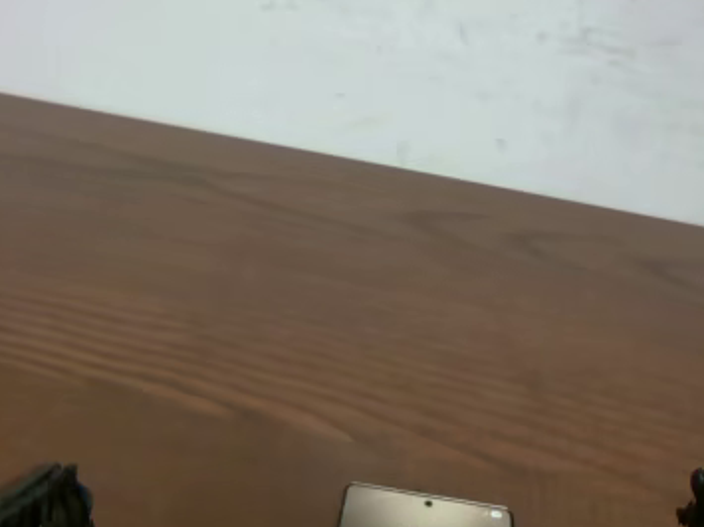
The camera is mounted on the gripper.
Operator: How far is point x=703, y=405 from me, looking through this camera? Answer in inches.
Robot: 14.6 inches
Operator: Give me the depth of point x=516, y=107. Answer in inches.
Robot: 22.6 inches
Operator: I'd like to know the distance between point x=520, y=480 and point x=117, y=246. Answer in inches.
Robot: 11.9 inches
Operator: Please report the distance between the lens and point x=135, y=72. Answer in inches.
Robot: 24.7 inches
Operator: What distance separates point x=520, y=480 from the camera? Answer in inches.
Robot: 12.2 inches
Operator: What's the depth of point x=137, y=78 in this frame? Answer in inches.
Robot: 24.8 inches
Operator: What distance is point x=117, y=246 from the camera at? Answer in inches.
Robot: 17.7 inches
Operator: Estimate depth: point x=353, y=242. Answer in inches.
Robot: 19.3 inches
